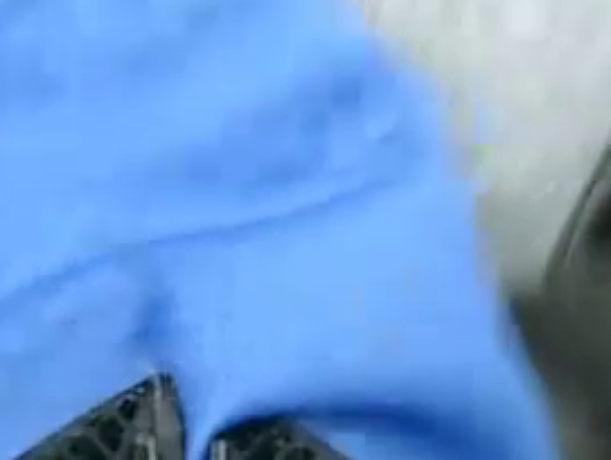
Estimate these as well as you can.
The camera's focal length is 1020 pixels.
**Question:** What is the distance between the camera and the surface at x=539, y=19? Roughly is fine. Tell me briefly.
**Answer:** Its depth is about 221 millimeters.

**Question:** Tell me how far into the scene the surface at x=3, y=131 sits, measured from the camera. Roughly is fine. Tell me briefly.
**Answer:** I'd estimate 172 millimeters.

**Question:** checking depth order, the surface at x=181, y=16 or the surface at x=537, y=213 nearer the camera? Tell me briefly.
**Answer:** Looks like the surface at x=181, y=16.

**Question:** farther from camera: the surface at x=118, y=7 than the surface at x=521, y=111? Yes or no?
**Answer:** no

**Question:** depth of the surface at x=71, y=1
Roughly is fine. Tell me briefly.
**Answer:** 175 millimeters or so.

